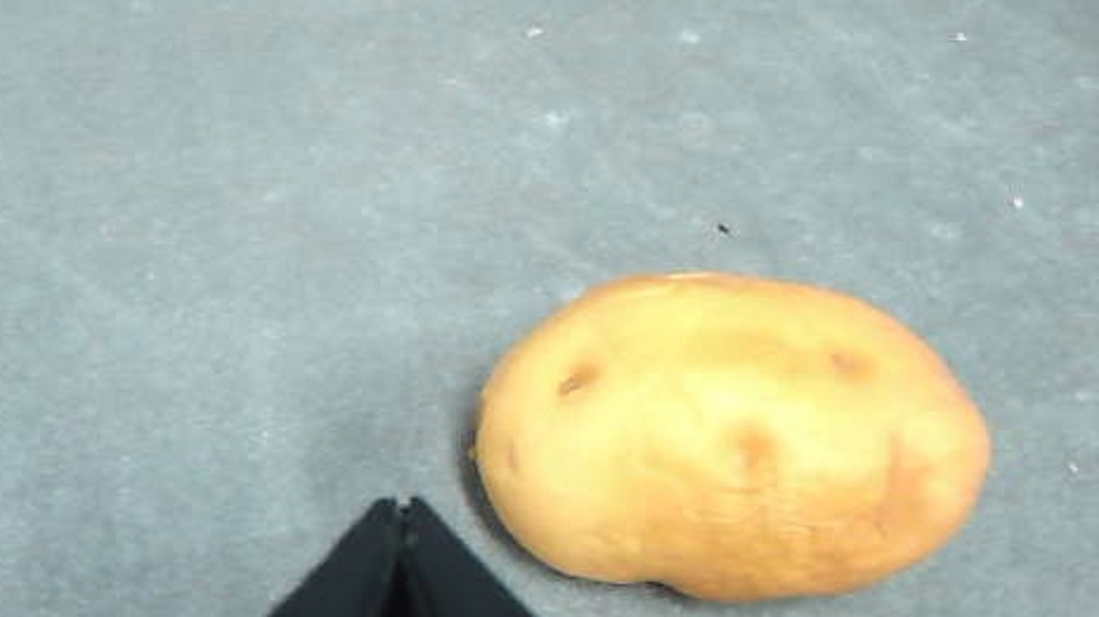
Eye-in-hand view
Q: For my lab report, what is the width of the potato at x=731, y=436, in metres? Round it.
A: 0.06
